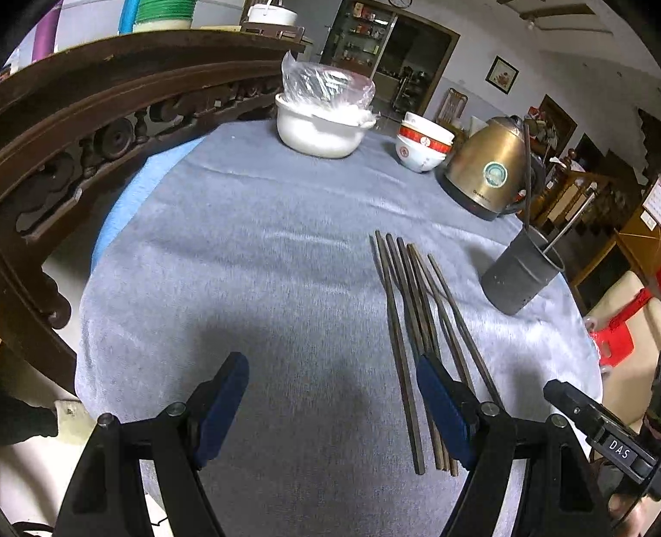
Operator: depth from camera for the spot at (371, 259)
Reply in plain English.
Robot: The spot at (371, 259) sits 11.0 in from the camera.
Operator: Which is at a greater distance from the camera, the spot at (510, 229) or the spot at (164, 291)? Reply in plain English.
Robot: Comparing the spot at (164, 291) and the spot at (510, 229), the more distant object is the spot at (510, 229).
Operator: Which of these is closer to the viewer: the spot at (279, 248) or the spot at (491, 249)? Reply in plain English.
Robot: Of the spot at (491, 249) and the spot at (279, 248), the one nearer the lens is the spot at (279, 248).
